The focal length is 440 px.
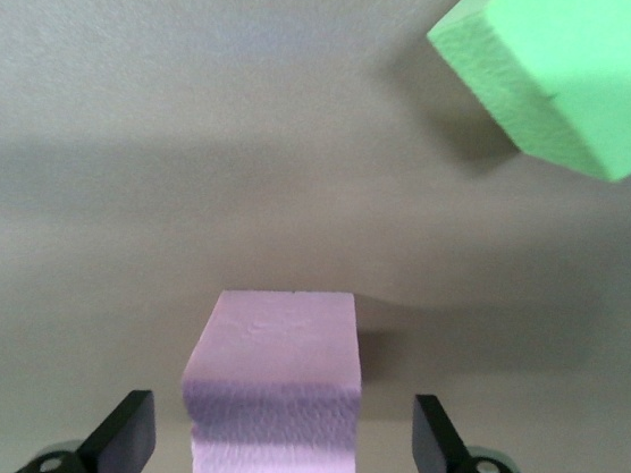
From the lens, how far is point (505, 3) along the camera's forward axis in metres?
0.102

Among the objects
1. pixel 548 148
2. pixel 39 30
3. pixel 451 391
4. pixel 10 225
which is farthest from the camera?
pixel 451 391

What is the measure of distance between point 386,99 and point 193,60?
0.073 meters

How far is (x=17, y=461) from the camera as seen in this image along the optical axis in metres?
0.237

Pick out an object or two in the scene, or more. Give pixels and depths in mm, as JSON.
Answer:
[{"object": "lilac cube", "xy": [275, 422], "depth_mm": 139}]

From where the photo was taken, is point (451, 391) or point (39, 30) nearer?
point (39, 30)

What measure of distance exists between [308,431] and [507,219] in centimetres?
11.5

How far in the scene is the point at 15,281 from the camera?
198mm

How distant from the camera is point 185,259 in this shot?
0.192 meters

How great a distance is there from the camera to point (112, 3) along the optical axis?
15.8cm

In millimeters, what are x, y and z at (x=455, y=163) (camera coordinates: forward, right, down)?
(174, 55, -28)

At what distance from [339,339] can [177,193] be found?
0.291 feet

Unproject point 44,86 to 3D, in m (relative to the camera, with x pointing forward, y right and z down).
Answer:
(0.168, -0.104, -0.057)

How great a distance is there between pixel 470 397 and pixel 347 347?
0.308 feet

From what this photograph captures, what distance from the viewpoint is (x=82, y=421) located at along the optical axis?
22.6 cm

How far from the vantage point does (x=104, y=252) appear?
192 millimetres

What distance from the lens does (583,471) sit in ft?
0.742

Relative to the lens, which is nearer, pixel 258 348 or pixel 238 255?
pixel 258 348
